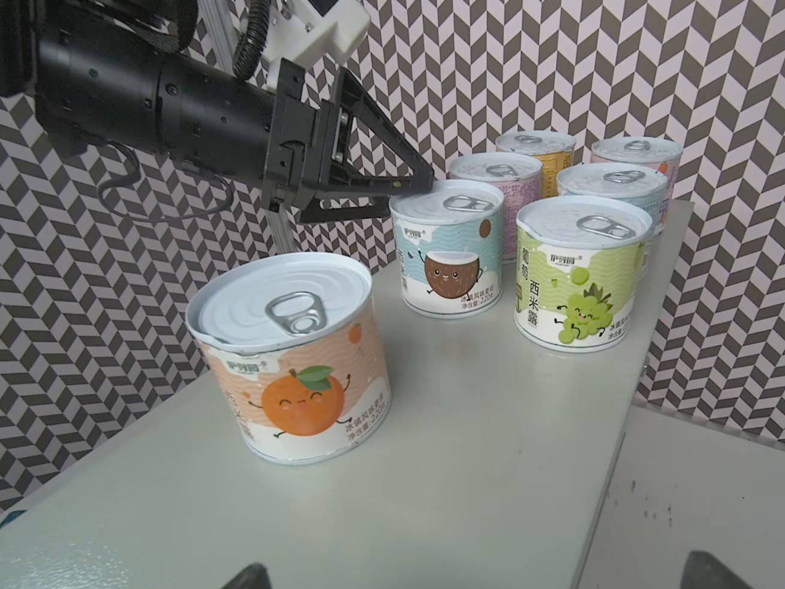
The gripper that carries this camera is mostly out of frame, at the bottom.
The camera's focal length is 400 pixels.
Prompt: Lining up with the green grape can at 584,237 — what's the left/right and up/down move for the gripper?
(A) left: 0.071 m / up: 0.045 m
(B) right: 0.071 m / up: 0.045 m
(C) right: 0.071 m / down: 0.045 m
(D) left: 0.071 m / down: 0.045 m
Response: (B)

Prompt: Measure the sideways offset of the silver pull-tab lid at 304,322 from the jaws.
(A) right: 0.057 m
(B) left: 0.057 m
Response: (B)

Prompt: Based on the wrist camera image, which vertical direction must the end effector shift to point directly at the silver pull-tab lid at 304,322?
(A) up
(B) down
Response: (A)

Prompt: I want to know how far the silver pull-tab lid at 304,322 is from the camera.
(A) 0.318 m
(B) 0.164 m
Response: (B)

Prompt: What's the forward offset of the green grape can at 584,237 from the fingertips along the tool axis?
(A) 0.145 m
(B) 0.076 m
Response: (A)

